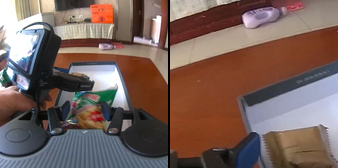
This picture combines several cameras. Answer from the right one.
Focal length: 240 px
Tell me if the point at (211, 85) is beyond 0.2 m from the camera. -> Yes
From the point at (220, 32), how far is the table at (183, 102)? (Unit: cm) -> Approximately 158.5 cm
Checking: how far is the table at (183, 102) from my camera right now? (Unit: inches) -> Approximately 13.3 in
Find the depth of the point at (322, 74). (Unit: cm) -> Approximately 24.9 cm
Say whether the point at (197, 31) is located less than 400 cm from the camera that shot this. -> Yes
